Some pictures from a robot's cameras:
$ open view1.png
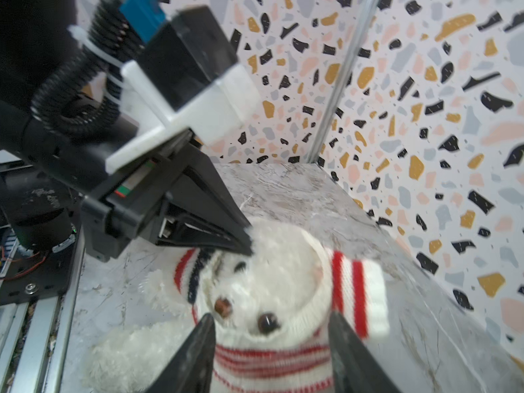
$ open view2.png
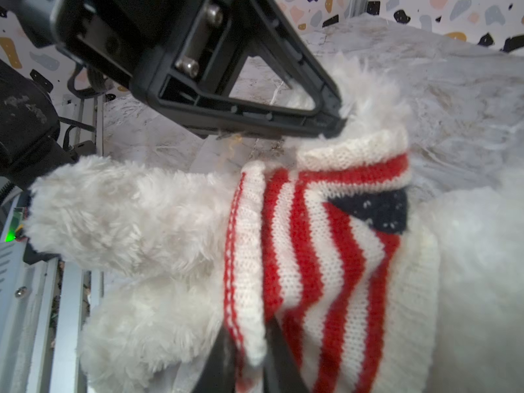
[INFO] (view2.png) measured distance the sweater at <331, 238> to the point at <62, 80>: 642 mm
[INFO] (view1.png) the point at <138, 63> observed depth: 92 mm
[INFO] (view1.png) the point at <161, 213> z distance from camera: 145 mm
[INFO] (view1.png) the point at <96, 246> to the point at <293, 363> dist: 137 mm
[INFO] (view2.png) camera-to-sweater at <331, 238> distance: 89 mm
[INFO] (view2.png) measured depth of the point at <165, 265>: 115 mm
